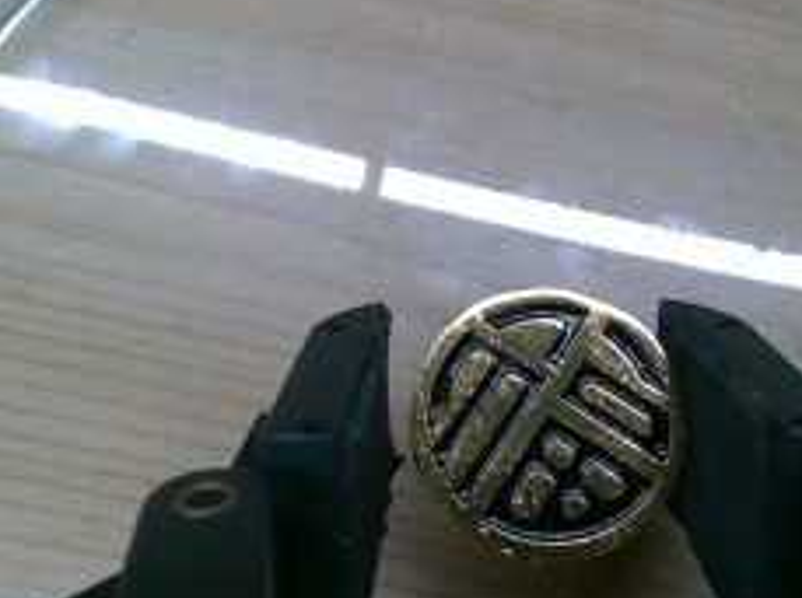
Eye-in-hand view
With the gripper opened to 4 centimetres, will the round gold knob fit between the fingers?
Yes.
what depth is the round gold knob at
Approx. 8.3 centimetres.
